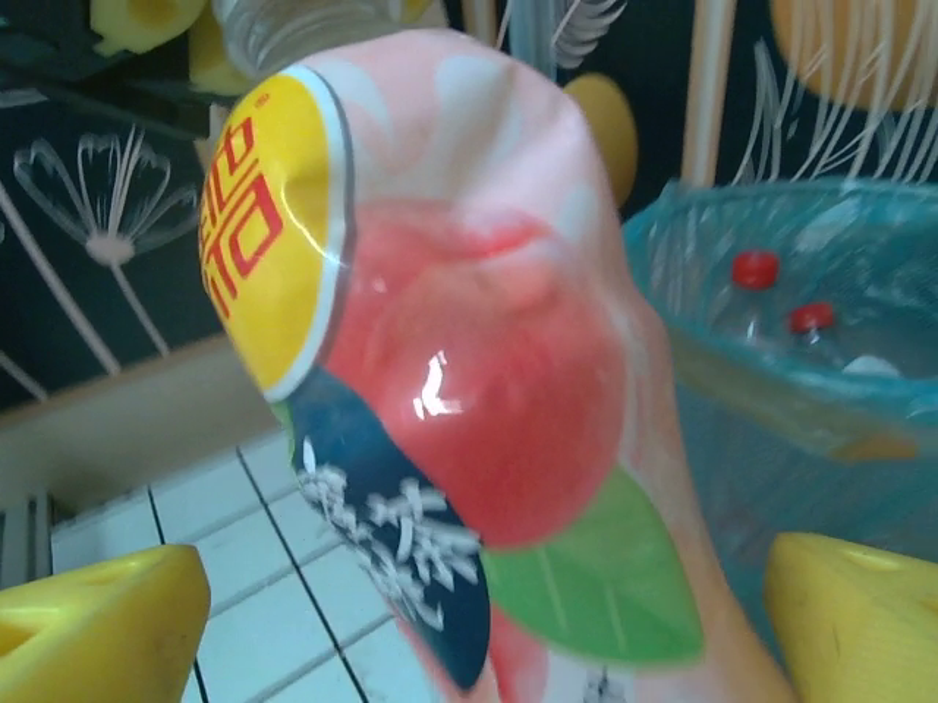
Tapping the bin at pixel (688, 280) on its right edge sends it which way, away from the centre or toward the centre of the image?
toward the centre
Could the gripper sweep through the whole left half of the photo and hit the part of the bin at pixel (688, 280)?
no
